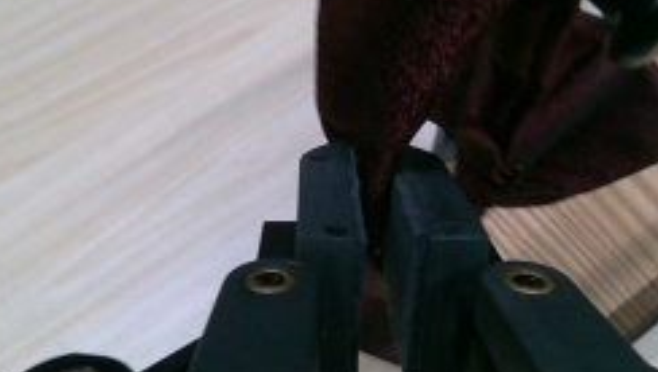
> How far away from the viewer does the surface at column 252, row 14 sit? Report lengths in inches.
About 12.1 inches
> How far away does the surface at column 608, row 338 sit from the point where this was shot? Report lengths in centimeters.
About 6.4 centimeters
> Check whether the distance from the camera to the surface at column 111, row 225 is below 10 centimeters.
No
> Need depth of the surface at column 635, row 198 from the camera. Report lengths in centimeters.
About 24.1 centimeters
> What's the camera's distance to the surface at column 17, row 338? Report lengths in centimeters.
About 24.1 centimeters
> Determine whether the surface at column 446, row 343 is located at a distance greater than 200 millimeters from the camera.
No
